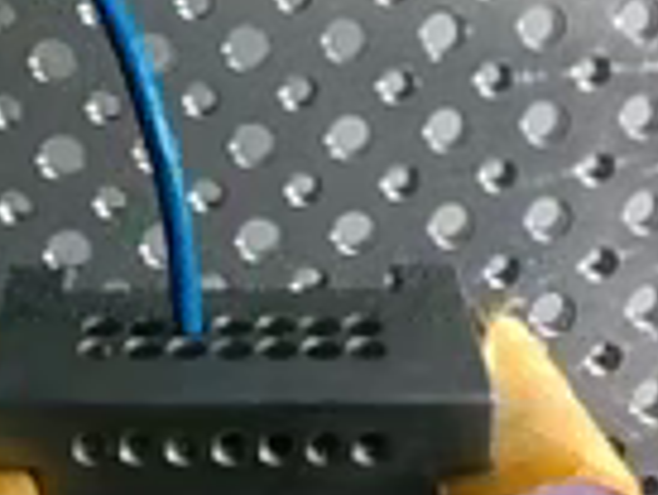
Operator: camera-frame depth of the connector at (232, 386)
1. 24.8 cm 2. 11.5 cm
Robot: 2
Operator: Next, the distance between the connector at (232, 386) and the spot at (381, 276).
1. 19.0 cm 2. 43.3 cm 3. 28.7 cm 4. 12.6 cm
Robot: 1
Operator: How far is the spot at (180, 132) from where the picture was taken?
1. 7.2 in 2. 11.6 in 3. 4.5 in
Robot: 2
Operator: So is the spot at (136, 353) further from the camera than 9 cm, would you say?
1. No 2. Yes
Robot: 2
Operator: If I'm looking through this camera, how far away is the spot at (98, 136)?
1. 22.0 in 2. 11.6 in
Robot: 2
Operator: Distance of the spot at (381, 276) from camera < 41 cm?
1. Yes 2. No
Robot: 1
